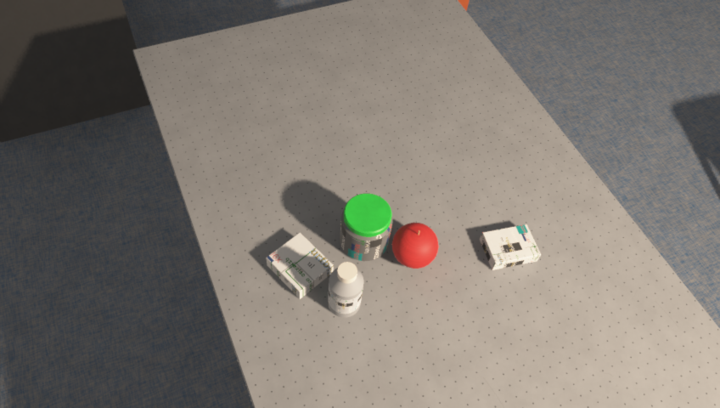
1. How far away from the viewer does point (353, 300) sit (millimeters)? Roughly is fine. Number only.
947
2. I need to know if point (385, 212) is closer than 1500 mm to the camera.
Yes
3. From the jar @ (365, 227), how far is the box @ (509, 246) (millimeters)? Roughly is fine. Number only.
269
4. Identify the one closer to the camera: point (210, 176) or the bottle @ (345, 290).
bottle @ (345, 290)
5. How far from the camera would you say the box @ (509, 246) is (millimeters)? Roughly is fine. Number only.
1063
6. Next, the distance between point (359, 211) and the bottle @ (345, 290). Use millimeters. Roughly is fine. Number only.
144
